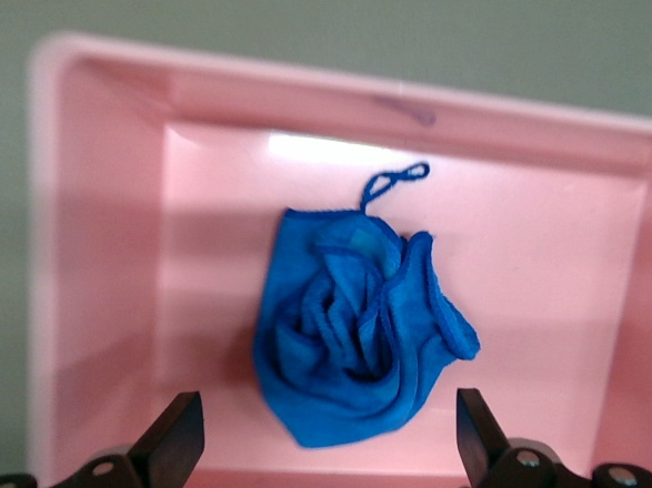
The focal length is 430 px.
> Estimate depth: the pink bin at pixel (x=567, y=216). (in meters) A rough figure will do. Answer in JSON.
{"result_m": 0.27}
> What left/right and up/down correction puts the pink bin dead ahead of the jaws, in meters? A rough figure will do. Answer in JSON. Count right and up as positive.
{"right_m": 0.15, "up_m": 0.06}
> How far must the jaws travel forward to reach the level of the blue cloth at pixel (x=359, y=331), in meters? A rough figure will do. Answer in JSON.
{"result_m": 0.07}
